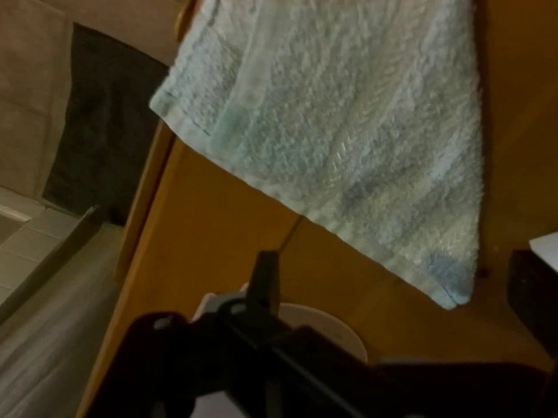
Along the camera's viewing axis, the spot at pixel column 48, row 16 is 45.3 in out.
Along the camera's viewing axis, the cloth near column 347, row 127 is 9.1 in out.
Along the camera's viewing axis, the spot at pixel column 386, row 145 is 9.2 in out.
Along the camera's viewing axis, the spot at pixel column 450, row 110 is 8.5 in out.
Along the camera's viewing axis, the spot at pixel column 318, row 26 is 8.0 in out.
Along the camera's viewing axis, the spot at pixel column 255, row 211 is 10.8 in out.
